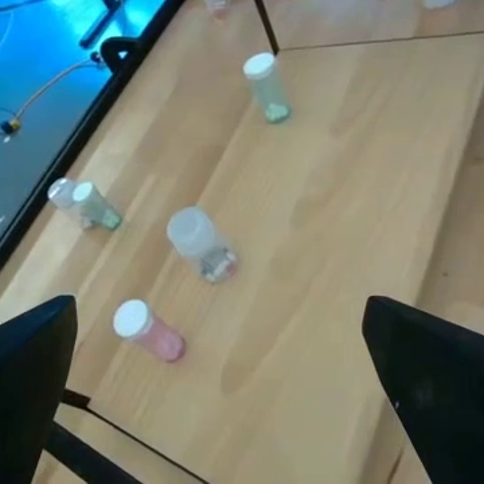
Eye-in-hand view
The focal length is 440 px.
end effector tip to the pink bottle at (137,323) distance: 18.4 cm
